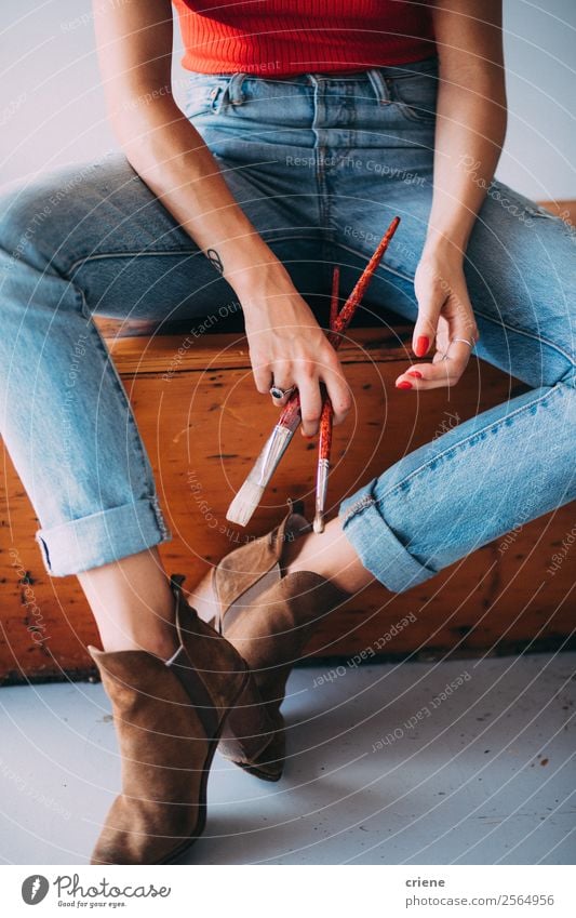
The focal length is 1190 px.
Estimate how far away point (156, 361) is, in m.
1.167
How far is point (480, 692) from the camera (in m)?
1.250
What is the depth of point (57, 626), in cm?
126.1
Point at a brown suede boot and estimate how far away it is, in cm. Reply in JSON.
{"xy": [171, 737], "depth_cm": 102.2}
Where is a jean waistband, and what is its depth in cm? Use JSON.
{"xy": [343, 75], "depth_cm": 116.5}
